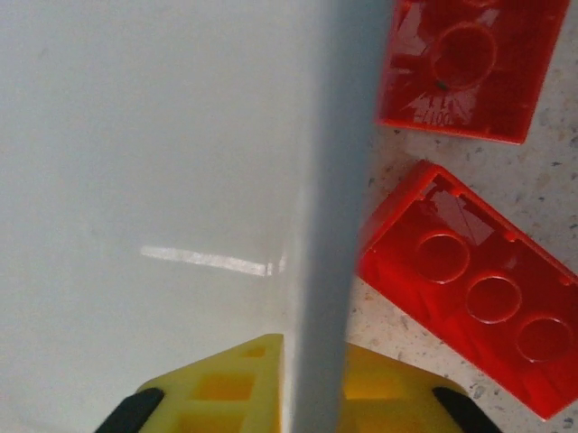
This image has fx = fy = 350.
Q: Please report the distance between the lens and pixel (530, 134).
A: 9.3 cm
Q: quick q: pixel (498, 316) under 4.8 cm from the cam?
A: No
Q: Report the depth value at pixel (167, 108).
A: 10.8 cm
